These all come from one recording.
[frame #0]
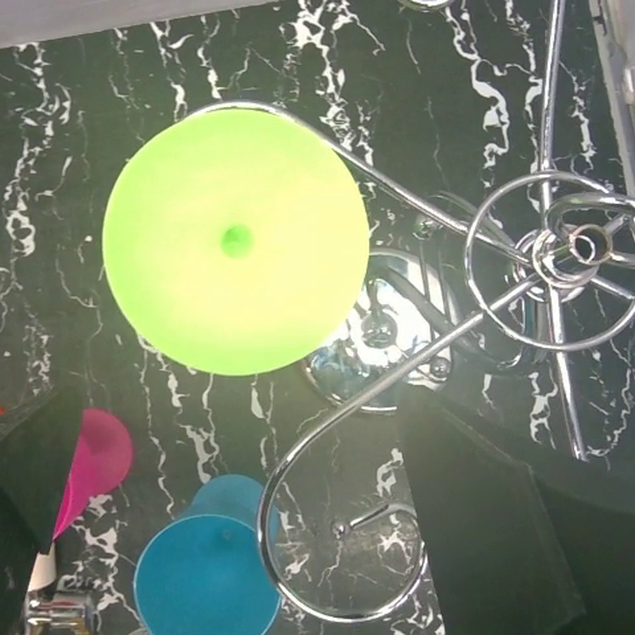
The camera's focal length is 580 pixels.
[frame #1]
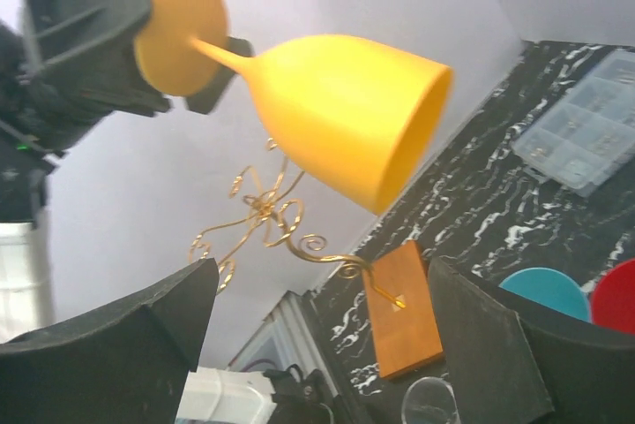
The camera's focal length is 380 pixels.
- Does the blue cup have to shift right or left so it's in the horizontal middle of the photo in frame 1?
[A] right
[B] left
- B
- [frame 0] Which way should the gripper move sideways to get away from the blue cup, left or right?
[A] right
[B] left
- A
